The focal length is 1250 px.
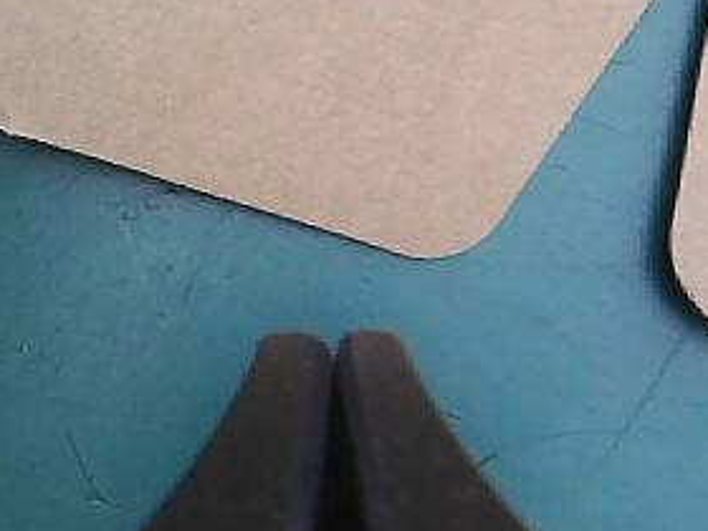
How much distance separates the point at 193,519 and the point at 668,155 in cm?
21.7

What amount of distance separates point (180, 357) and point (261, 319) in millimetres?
19

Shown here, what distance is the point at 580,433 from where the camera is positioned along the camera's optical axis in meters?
0.281

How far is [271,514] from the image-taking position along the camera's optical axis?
89 millimetres

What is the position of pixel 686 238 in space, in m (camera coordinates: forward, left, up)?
(0.280, -0.073, 0.006)

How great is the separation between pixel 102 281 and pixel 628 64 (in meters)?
0.128

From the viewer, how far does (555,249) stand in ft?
0.926

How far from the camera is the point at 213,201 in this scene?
278mm

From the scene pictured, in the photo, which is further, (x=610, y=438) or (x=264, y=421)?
(x=610, y=438)

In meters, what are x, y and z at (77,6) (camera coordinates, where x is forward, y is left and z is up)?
(0.269, 0.061, 0.057)

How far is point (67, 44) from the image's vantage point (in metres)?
0.270

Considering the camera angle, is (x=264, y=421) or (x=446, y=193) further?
(x=446, y=193)

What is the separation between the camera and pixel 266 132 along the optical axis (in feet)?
0.900

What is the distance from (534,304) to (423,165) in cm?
3.9

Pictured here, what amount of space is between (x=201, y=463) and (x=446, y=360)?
0.615 feet

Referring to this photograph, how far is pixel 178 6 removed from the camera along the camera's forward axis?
0.270m

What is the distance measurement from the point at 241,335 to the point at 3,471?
0.057 m

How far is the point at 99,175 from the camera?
0.277m

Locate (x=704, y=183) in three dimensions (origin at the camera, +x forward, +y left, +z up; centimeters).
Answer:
(28.1, -7.8, 1.9)

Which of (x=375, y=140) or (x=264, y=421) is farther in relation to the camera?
(x=375, y=140)

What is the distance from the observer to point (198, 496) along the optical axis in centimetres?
9.0
